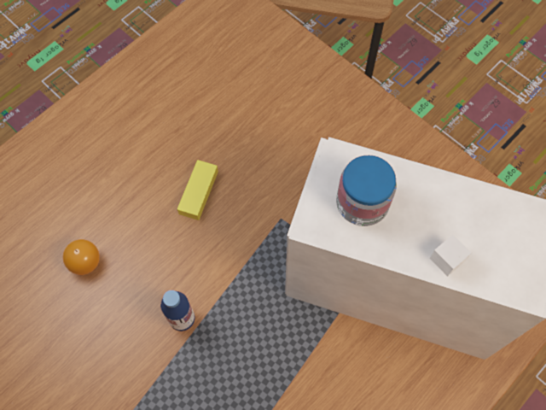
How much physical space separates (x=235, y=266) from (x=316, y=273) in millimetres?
273

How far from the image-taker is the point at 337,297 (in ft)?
4.364

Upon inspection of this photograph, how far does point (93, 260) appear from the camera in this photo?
1418 millimetres

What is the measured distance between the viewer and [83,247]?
55.61 inches

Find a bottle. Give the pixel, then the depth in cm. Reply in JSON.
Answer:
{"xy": [177, 310], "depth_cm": 129.9}

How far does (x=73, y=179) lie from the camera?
5.077 feet

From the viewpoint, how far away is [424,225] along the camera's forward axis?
44.47 inches

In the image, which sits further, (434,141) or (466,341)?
(434,141)

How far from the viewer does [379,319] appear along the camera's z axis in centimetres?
136.7

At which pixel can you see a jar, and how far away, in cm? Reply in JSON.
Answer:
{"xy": [366, 190], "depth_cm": 105.0}

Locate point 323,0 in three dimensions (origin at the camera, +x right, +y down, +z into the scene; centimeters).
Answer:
(15.0, -60.3, 202.4)

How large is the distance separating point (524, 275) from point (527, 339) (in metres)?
0.364

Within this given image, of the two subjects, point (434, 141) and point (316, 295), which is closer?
point (316, 295)

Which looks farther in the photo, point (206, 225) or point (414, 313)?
point (206, 225)

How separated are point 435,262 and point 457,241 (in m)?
0.051

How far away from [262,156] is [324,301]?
37.9cm

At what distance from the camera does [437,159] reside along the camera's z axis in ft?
5.127

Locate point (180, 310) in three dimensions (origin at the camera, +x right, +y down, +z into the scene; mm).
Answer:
(-176, 200, 1303)

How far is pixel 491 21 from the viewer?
2555 mm
